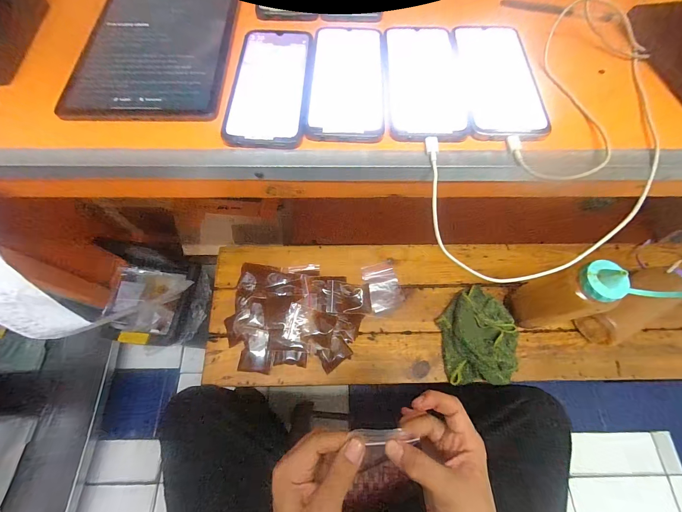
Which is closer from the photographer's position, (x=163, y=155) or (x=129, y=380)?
(x=163, y=155)

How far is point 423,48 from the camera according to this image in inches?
13.74

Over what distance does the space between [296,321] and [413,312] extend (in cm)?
24.2

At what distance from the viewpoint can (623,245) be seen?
26.84 inches

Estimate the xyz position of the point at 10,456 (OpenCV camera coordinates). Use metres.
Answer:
(-0.871, 0.529, 0.785)

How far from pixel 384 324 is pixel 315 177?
1.272ft

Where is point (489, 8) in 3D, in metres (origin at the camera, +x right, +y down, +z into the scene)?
(0.189, -0.316, 0.382)

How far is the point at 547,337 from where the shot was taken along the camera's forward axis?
59.6 cm

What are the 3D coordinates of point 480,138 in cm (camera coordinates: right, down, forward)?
(13.9, -11.7, 29.8)

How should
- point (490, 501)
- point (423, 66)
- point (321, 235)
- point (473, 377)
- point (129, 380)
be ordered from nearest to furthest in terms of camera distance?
point (490, 501) < point (423, 66) < point (473, 377) < point (321, 235) < point (129, 380)

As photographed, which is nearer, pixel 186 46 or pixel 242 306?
pixel 186 46

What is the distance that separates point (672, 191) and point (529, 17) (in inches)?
12.23

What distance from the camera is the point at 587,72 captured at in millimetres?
356

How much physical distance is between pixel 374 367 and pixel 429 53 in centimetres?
51.0

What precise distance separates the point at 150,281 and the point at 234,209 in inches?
13.89

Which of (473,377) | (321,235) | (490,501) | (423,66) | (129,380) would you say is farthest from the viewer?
(129,380)

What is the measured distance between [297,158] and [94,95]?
22.5 centimetres

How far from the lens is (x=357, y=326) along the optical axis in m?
0.605

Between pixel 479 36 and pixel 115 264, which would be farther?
pixel 115 264

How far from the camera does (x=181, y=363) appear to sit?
1016mm

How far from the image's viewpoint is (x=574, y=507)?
0.852 m

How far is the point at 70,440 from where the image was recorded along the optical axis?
0.913 meters

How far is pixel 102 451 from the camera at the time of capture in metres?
0.863
